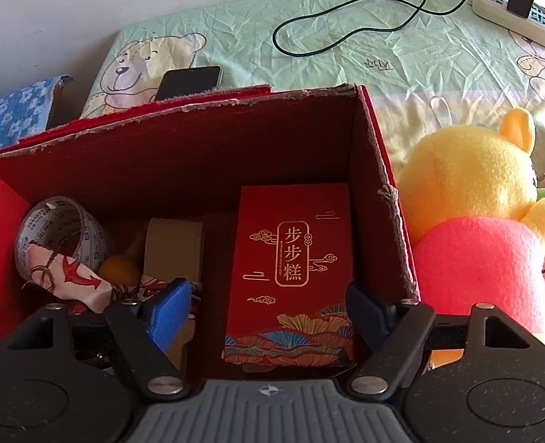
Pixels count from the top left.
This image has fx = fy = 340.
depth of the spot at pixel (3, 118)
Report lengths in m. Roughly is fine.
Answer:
0.46 meters.
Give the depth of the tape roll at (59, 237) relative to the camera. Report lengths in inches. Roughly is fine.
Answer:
12 inches.
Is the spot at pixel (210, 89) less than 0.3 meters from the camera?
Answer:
No.
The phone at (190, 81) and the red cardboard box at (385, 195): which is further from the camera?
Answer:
The phone.
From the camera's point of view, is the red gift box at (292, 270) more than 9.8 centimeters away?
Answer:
Yes.
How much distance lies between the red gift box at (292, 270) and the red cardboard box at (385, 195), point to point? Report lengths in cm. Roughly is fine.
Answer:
10 centimeters.
